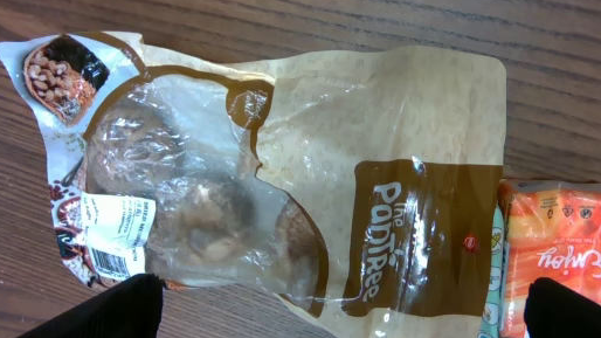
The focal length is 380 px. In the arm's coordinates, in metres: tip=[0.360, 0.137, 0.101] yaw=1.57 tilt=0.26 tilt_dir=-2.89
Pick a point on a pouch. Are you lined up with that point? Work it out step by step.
Pouch: pixel (315, 170)
Spot straight below the gripper: (356, 216)
Gap right in the image: about -0.018 m
Gap up in the image: about 0.017 m
Image right, in the arm's axes = (cos(yaw), sin(yaw)) = (cos(1.57), sin(1.57)) = (0.001, 1.000)
Image up, in the arm's axes = (-sin(yaw), cos(yaw)) = (-1.000, 0.001)
Move = gap right * image right + gap up * image up = -0.018 * (0.001, 1.000) + 0.017 * (-1.000, 0.001) = (-0.017, -0.018) m
Target = tip + move = (0.360, 0.137) + (-0.017, -0.018) = (0.343, 0.119) m
Distance to move = sqrt((-0.017)^2 + (-0.018)^2) = 0.025 m
Lined up (within 0.02 m)? 0.025 >= 0.02, so no
